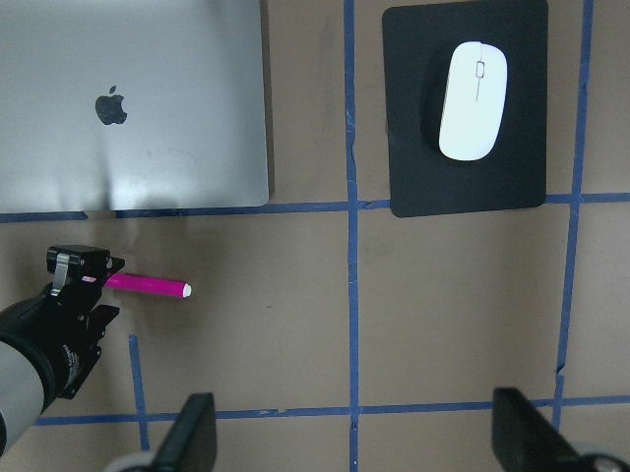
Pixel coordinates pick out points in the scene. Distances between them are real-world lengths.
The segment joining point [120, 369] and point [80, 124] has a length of 27 centimetres.
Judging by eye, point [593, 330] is 52 centimetres from the camera.
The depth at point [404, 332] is 52 centimetres.
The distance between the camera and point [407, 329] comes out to 52 centimetres.
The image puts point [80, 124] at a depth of 46 centimetres.
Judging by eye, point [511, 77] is 46 centimetres from the camera.
